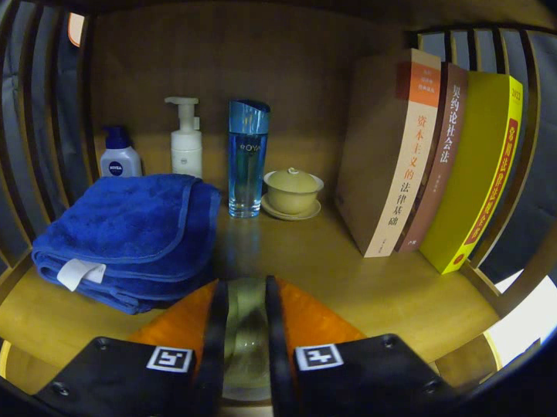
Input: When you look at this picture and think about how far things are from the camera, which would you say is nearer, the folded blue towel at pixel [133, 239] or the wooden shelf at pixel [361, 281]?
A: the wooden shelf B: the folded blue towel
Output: B
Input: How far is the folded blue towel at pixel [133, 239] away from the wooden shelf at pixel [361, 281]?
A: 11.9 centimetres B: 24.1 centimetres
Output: B
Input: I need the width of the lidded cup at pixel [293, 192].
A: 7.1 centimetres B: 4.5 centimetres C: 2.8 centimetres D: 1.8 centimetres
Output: A
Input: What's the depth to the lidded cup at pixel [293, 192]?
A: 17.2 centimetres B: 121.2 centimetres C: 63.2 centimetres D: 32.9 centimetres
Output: D
